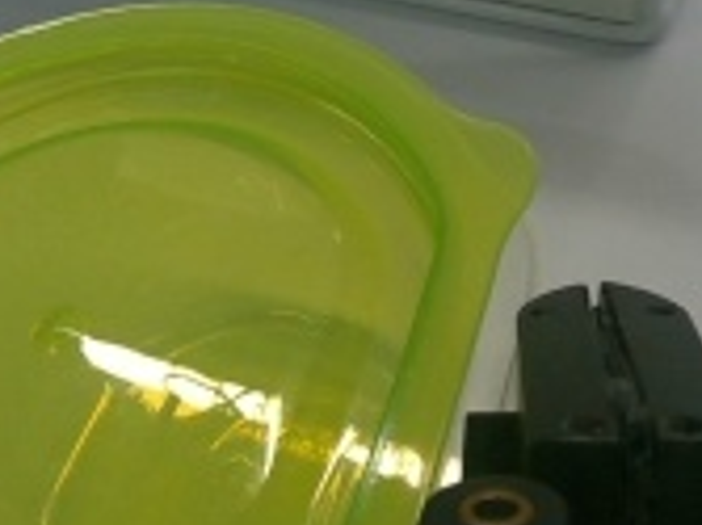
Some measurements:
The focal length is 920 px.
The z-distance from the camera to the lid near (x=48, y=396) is 180mm.
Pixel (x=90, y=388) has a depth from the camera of 179mm.
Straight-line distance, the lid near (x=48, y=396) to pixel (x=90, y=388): 8mm.
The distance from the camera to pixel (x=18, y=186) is 194mm.
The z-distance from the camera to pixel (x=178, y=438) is 169mm.
